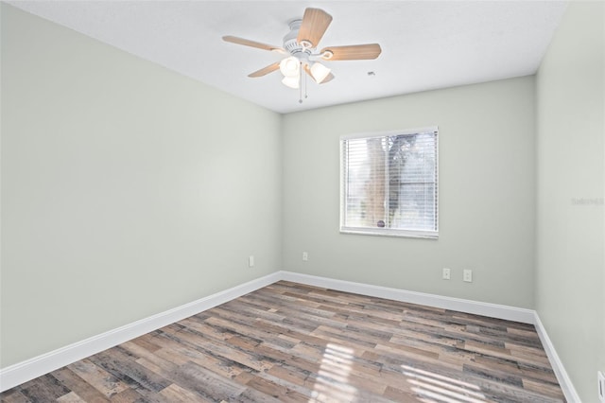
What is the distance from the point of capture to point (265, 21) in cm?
221

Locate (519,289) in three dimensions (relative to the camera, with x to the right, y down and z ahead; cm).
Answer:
(215, 88, 320)

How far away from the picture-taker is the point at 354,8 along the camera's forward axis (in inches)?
81.5

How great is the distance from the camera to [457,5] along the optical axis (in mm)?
2035

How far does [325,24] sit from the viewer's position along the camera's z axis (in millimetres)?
1882

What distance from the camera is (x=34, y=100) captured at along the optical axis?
2182 mm

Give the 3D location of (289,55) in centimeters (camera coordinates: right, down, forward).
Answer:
(-9, -108, 240)

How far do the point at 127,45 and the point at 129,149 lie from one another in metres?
0.83

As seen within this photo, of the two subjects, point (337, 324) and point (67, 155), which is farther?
point (337, 324)

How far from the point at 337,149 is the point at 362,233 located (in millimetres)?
1138

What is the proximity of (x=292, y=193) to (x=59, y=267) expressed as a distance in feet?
9.45

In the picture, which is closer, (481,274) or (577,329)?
(577,329)

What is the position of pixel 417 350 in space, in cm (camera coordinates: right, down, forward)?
(92, 119, 259)

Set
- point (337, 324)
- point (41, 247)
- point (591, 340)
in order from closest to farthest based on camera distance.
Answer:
1. point (591, 340)
2. point (41, 247)
3. point (337, 324)

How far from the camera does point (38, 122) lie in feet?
7.22

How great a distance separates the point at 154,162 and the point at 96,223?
74 centimetres

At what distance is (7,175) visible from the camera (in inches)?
80.8

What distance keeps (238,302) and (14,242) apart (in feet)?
7.21

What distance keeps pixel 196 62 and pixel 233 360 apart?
254 cm

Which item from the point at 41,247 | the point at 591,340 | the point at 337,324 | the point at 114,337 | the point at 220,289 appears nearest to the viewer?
the point at 591,340

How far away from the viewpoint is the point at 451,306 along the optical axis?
3.52m

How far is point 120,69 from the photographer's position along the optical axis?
106 inches
